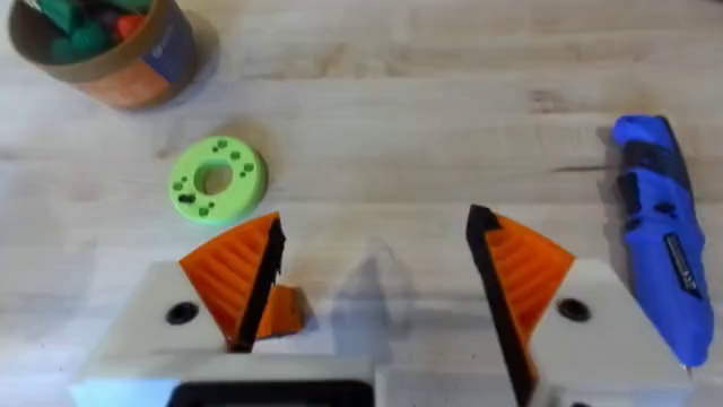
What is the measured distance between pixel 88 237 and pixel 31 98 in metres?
0.19

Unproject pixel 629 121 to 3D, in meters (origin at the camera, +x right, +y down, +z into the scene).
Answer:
(0.237, -0.069, 0.372)

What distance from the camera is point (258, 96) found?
443 millimetres

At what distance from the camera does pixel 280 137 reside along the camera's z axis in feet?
1.40

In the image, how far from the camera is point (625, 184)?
0.37 metres

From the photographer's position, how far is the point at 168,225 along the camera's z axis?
1.331 ft

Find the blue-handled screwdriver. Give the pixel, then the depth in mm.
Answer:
(661,233), 333 mm

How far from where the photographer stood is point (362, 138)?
0.42 metres

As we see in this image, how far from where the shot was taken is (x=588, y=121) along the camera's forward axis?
40.4cm

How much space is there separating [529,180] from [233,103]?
12.32 inches

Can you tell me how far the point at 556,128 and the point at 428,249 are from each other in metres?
0.17

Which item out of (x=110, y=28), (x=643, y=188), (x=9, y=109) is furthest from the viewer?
(x=9, y=109)

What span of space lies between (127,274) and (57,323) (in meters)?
0.07

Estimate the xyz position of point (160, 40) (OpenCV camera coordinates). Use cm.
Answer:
(-19.0, -14.6, 38.1)

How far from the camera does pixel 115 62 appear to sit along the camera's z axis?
36.1 cm

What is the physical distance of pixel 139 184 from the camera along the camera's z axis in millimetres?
422

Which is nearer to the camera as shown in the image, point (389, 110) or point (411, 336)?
point (411, 336)

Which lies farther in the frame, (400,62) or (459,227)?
(400,62)
